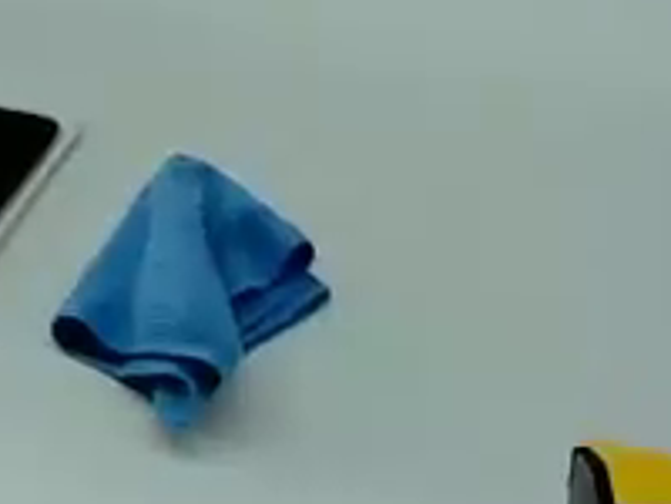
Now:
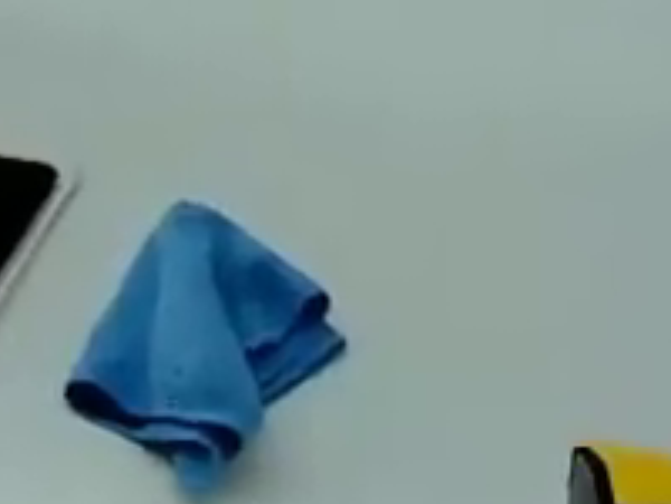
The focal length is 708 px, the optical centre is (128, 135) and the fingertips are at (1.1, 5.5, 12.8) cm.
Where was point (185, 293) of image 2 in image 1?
[174, 240]
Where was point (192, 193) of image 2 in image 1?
[189, 147]
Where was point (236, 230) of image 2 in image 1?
[228, 182]
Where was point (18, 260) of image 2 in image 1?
[15, 206]
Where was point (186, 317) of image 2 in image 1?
[174, 262]
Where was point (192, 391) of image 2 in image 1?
[174, 330]
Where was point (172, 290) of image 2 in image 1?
[162, 236]
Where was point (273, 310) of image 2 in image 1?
[260, 260]
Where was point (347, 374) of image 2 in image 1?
[332, 324]
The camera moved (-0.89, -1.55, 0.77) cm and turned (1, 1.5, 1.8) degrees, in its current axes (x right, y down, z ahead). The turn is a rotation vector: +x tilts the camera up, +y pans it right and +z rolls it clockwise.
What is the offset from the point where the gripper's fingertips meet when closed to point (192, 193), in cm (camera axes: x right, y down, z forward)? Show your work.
In image 1: (189, 147)
Lens distortion: small
Without the rotation = (189, 147) rotated by (-1, -1.5, -1.8) degrees = (171, 158)
Shift in y = 158 - 193 = -35 px
Pixels from centre = 158 - 135 = 23 px
Depth = (focal length · move down - pixels from centre · move ahead) / shift = (708 · (-1.55) - 23 · 0.77) / (-35) = (-1097.4 - 17.71) / (-35) = -1115.11 / (-35) = 31.9 cm
Right of the camera = (x - centre x) · depth / focal length = (192 - 128) · 31.9 / 708 = 2.9 cm
Down from the camera = (y - centre y) · depth / focal length = (193 - 135) · 31.9 / 708 = 2.6 cm
From the fingertips = (right, down, depth) - fingertips = (2.9, 2.6, 31.9) - (1.1, 5.5, 12.8) = (1.8, -2.9, 19.1) cm
Would closing now pinch that exact spot? no
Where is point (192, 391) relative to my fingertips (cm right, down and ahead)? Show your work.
In image 1: (174, 330)
Lens distortion: too large to triangulate
Estimated depth ≈ 21.1 cm
Right of the camera ≈ 2.0 cm
Down from the camera ≈ 8.0 cm
From the fingertips = (right, down, depth) - fingertips = (2.0, 8.0, 21.1) - (1.1, 5.5, 12.8) = (0.9, 2.5, 8.3) cm
Would closing now pinch that exact spot? no
